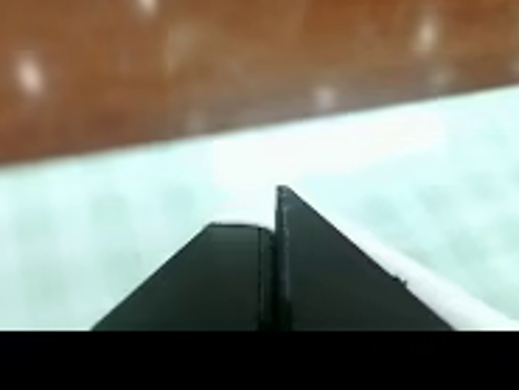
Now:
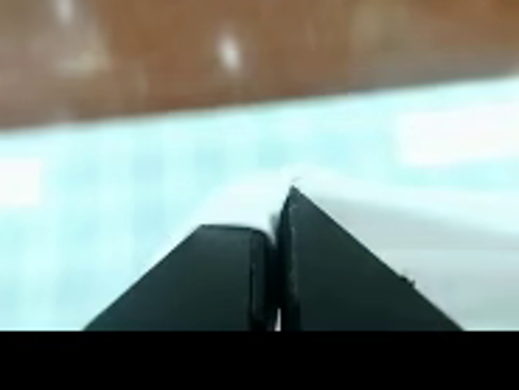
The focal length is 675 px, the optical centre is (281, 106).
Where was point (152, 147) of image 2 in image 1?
out of view
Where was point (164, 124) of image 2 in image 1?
out of view
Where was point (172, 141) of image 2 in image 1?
out of view
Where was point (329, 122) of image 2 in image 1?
[160, 176]
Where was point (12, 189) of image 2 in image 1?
out of view
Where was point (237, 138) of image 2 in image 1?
[52, 203]
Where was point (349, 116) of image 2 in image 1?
[181, 169]
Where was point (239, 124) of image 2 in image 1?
[54, 186]
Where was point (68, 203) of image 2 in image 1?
out of view
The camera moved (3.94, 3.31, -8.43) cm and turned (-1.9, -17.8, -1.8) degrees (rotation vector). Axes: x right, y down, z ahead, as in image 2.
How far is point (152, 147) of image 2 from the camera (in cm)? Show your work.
Match in image 1: out of view, so can't triangulate
Estimated depth ≈ 82.2 cm
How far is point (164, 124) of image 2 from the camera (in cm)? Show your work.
Match in image 1: out of view, so can't triangulate
Estimated depth ≈ 84.5 cm
